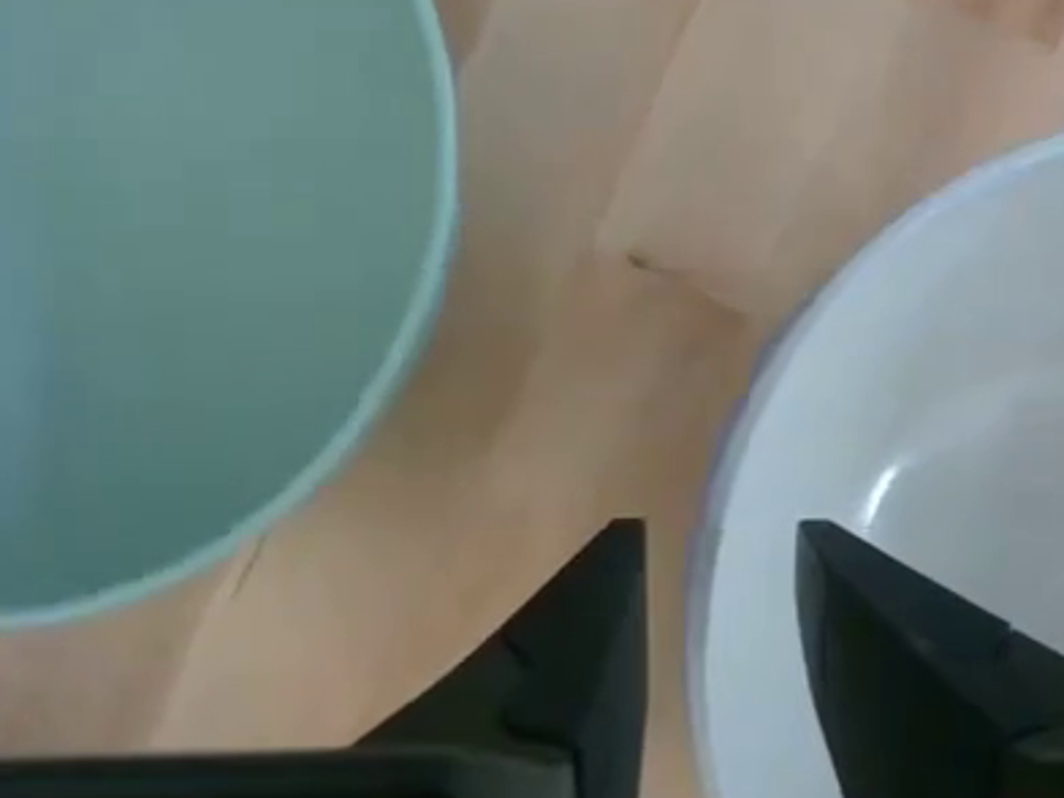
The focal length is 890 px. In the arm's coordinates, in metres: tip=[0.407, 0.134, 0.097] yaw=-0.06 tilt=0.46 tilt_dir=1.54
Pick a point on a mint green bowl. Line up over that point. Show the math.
Mint green bowl: at (66, 248)
Spot straight below the gripper: (709, 526)
Error right in the image ≈ -0.145 m
Error up in the image ≈ 0.062 m
Image right, in the arm's axes = (cos(yaw), sin(yaw)) = (cos(-0.06), sin(-0.06)) = (0.998, -0.060)
Image up, in the arm's axes = (-sin(yaw), cos(yaw)) = (0.060, 0.998)
Move = error right × image right + error up × image up = -0.145 × (0.998, -0.060) + 0.062 × (0.060, 0.998) = (-0.141, 0.071) m
New position = tip + move = (0.407, 0.134) + (-0.141, 0.071) = (0.266, 0.205) m
Length of the move = √((-0.141)² + 0.071²) = 0.158 m
Lined up before moving (within 0.02 m)? 0.158 ≥ 0.02, so no
